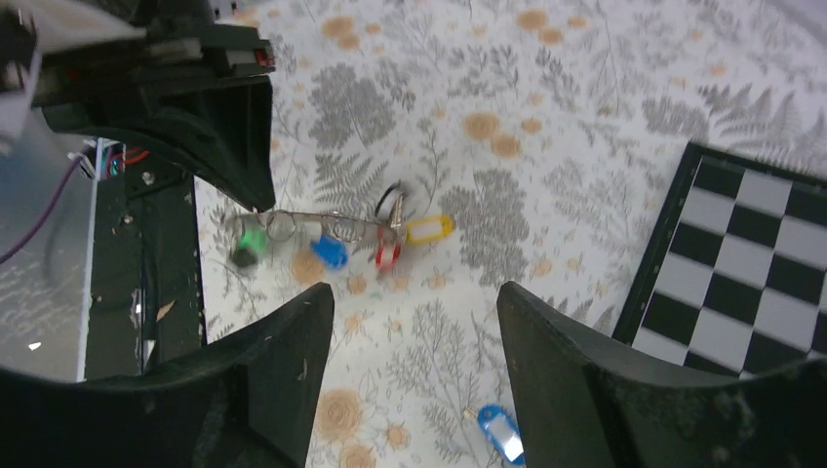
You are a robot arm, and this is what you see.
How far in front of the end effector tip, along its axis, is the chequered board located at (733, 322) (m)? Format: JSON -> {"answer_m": 0.073}
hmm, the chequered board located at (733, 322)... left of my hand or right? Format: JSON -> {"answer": "right"}
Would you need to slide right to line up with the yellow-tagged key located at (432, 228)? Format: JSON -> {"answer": true}
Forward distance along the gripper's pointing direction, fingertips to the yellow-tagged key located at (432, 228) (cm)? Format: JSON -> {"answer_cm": 19.5}
